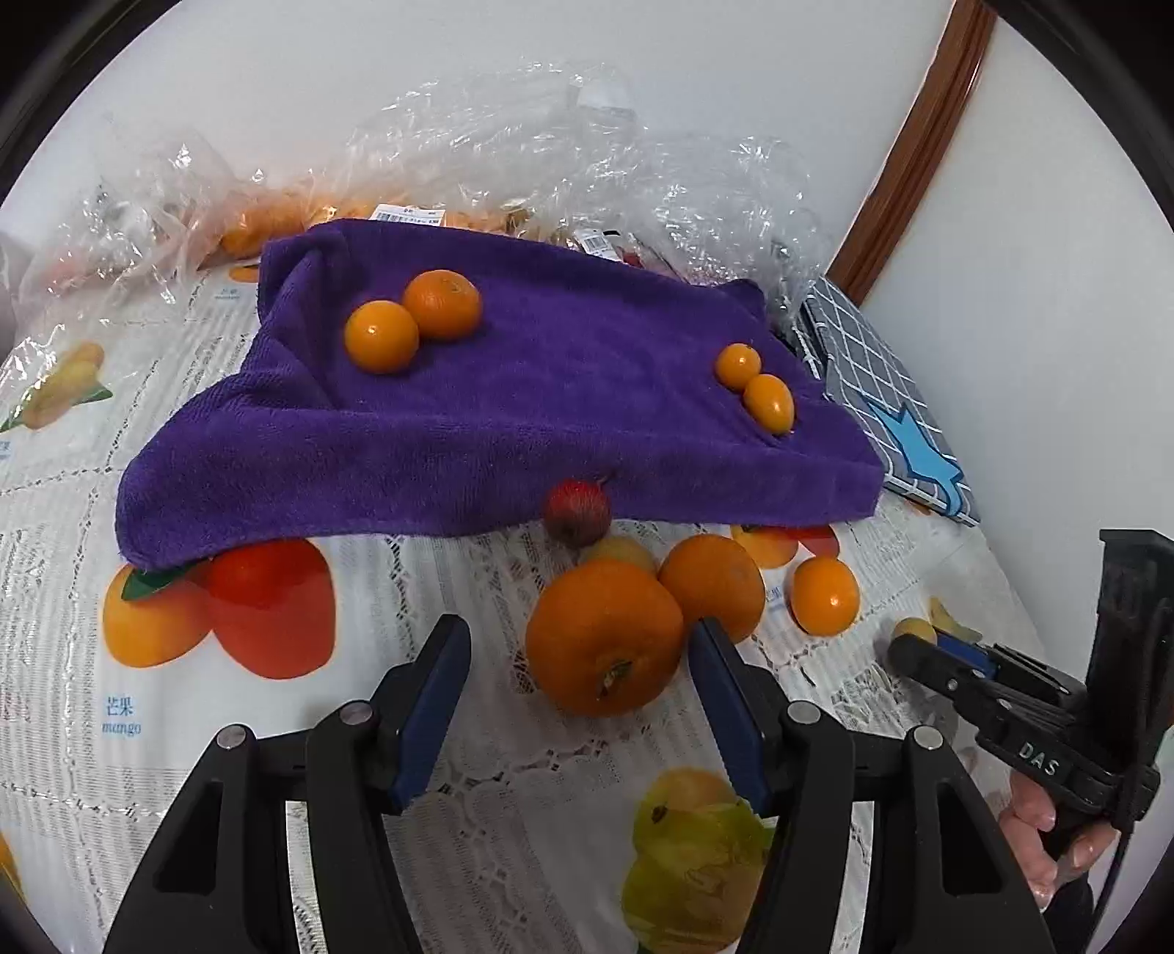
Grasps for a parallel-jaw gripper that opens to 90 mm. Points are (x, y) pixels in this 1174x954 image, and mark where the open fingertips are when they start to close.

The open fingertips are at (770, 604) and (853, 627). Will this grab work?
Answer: Yes

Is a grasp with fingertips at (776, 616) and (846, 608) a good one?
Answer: Yes

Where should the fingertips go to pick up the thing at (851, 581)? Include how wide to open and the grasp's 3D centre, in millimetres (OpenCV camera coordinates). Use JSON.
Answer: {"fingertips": [[784, 534], [840, 686]], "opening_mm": 79, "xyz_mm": [103, 42, 178]}

